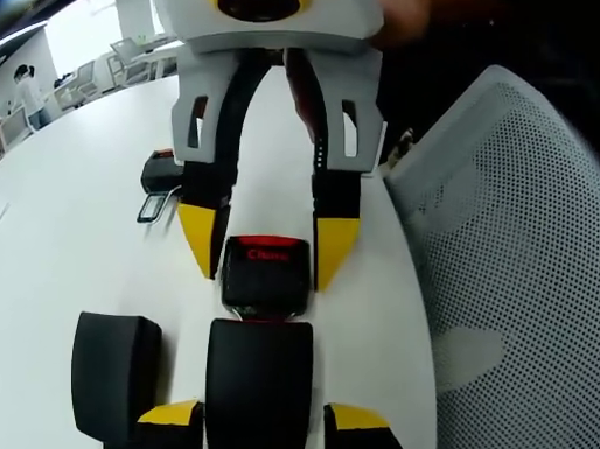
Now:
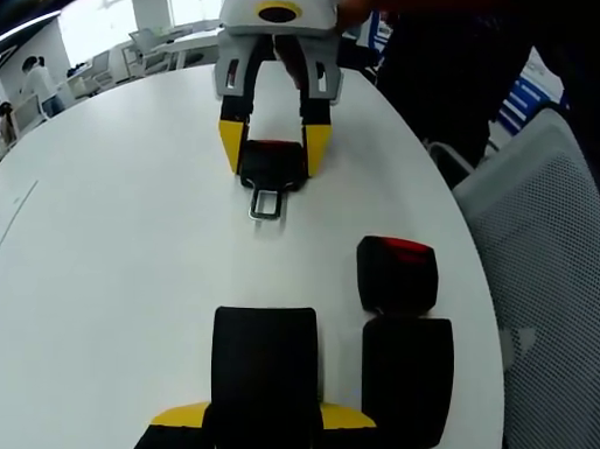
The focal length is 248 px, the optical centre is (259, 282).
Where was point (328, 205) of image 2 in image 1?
hidden
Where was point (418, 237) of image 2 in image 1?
hidden
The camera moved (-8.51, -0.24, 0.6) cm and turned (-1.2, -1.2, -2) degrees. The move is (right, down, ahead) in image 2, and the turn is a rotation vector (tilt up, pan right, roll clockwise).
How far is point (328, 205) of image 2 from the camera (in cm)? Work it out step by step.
Match in image 1: hidden, so can't triangulate
Depth: about 19.3 cm
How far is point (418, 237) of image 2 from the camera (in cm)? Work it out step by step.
Match in image 1: hidden, so can't triangulate
Depth: about 18.1 cm
